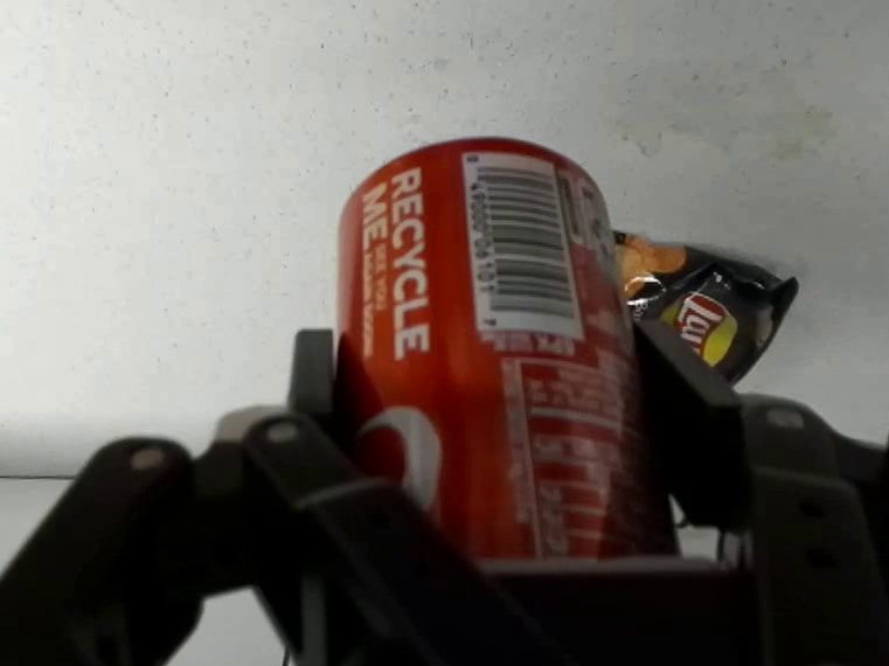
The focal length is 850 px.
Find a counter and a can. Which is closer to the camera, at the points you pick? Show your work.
Counter: pixel (95, 162), depth ≈ 65.4 cm
Can: pixel (480, 335), depth ≈ 14.0 cm
Depths: 14.0 < 65.4
Answer: can
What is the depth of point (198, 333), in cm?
73.3
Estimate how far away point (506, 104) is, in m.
0.580
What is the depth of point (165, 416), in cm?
79.6
